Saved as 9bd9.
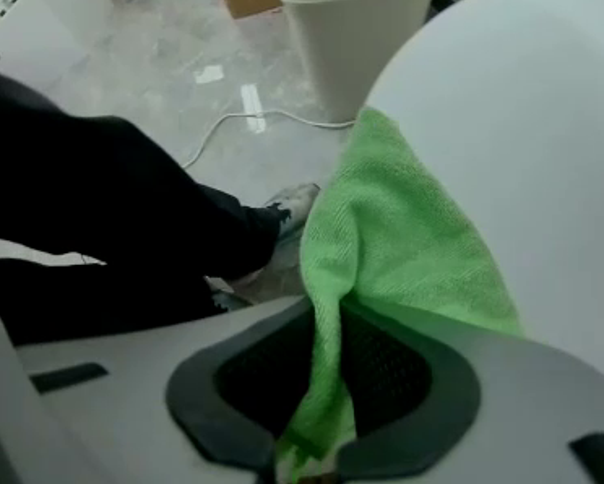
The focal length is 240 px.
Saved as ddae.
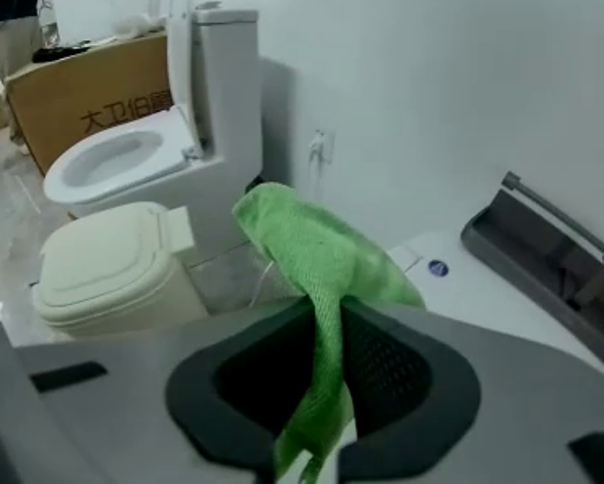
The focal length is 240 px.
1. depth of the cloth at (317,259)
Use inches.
about 4.4 in
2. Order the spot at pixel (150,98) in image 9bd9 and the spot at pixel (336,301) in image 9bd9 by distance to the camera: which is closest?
the spot at pixel (336,301) in image 9bd9
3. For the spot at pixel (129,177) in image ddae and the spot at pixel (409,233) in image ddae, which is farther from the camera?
the spot at pixel (129,177) in image ddae
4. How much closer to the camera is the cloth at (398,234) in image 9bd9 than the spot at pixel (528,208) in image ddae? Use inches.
4.7 in
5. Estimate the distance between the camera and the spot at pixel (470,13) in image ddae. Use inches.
about 6.2 in
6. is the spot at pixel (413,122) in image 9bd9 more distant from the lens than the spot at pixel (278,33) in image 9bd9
no
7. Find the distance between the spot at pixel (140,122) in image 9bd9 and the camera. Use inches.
about 29.9 in
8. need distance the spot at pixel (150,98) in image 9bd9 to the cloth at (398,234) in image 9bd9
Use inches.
about 41.7 in
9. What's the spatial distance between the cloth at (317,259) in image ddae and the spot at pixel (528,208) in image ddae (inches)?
about 11.8 in
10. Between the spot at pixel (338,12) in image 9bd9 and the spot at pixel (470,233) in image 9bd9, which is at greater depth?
the spot at pixel (338,12) in image 9bd9
